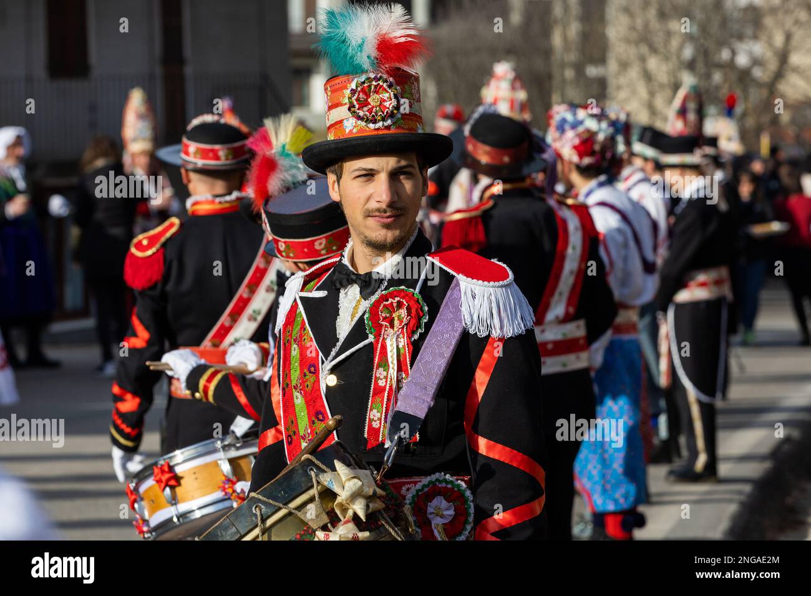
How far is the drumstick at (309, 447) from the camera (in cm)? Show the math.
Edge pixels: (340, 415), (283, 474)
Real span ≈ 18.2 cm
Apparent span = √((340 - 283)² + (474 - 415)²) = 82 px
Focal length ≈ 2380 px
Distance from the camera = focal length · real span / apparent span = 2380 · 18.2 / 82 = 528.2 cm
